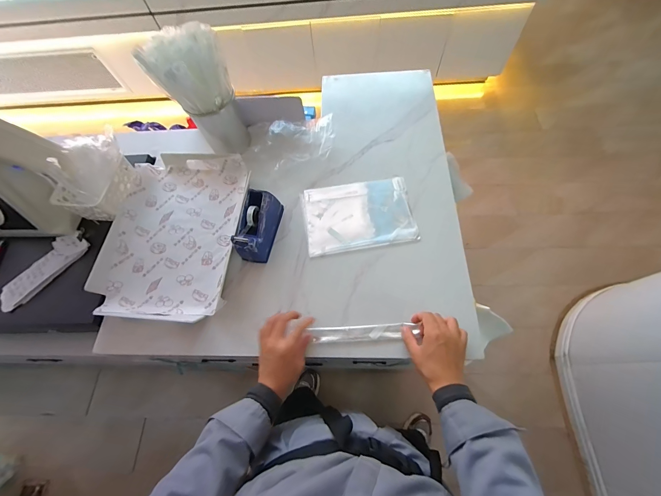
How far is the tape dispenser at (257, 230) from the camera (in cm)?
58.3
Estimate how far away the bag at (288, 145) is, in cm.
67.8
